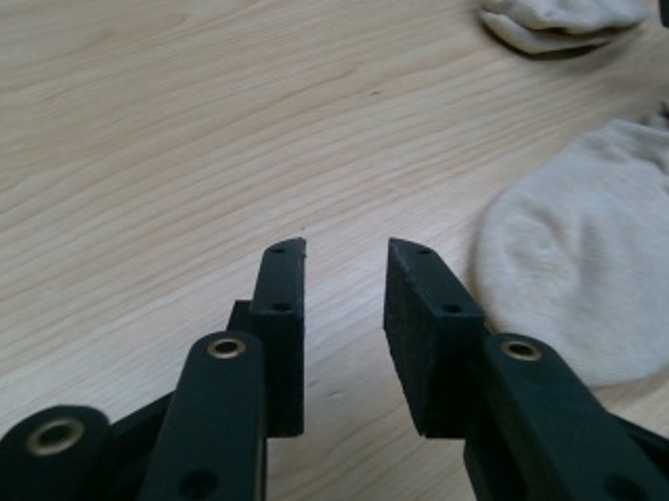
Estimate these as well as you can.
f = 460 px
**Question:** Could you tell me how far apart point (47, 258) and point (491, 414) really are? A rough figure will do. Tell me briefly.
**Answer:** Point (47, 258) and point (491, 414) sit about 14 centimeters from each other.

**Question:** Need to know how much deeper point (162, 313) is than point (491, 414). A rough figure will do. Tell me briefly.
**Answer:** How much farther point (162, 313) is than point (491, 414) from the camera: 7 centimeters.

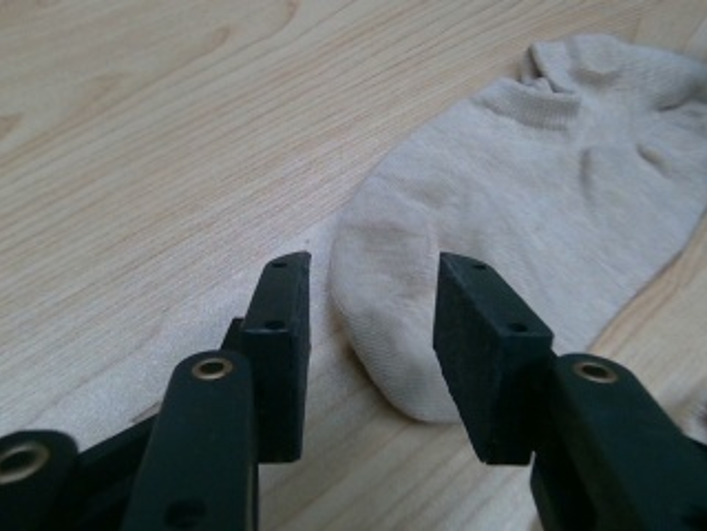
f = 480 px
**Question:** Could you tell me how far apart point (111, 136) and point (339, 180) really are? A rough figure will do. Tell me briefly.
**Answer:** Point (111, 136) and point (339, 180) sit about 8 centimeters from each other.

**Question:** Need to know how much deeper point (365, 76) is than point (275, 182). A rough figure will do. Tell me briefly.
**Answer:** How much farther point (365, 76) is than point (275, 182) from the camera: 3 centimeters.

